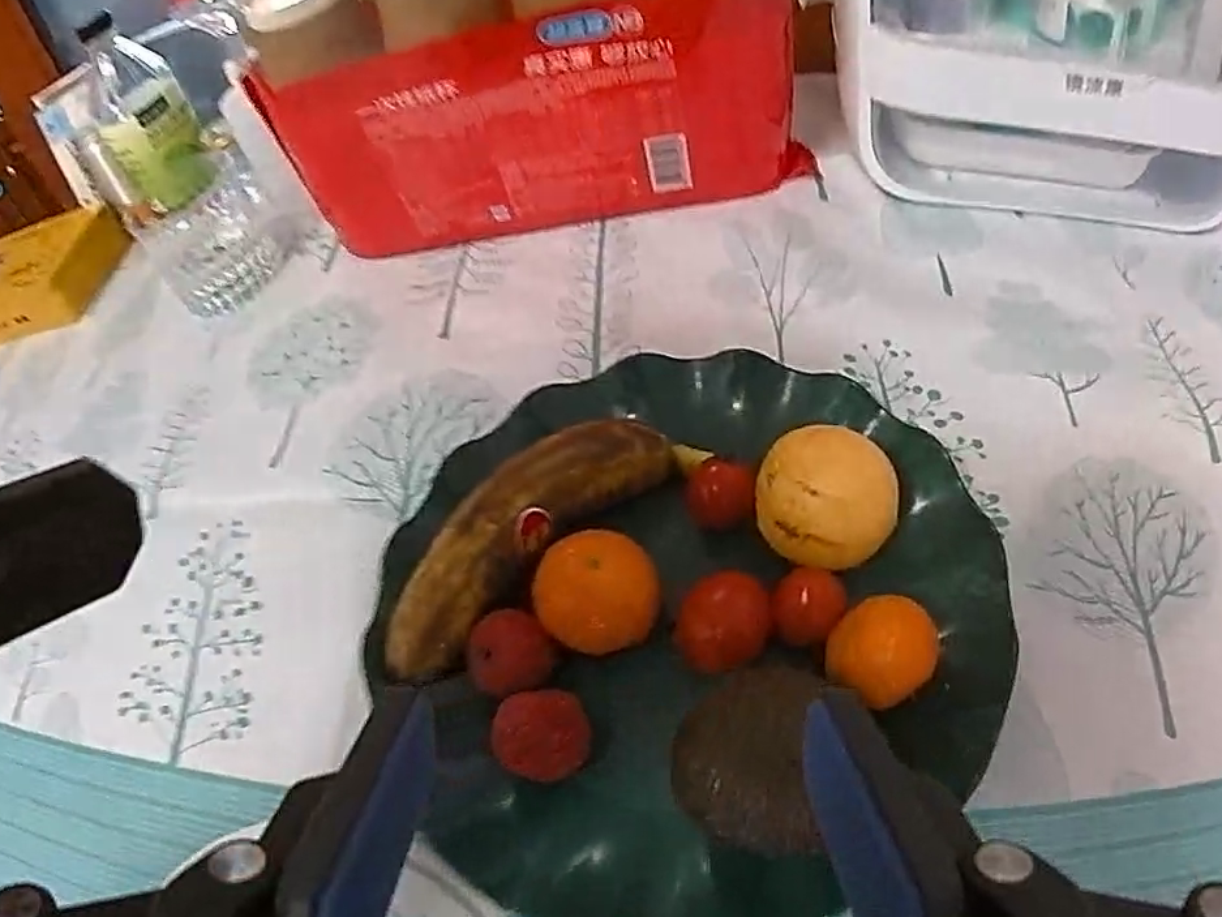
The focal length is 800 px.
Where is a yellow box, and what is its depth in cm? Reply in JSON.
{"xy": [38, 279], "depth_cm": 49.0}
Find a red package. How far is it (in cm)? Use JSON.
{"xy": [451, 108], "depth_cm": 36.7}
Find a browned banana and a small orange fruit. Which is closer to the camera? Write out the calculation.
Browned banana: at (574, 474), depth ≈ 30.9 cm
Small orange fruit: at (596, 586), depth ≈ 27.5 cm
Comparison: 27.5 < 30.9
Answer: small orange fruit
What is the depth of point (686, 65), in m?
0.354
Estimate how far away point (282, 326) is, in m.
0.455
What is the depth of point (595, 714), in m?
0.285
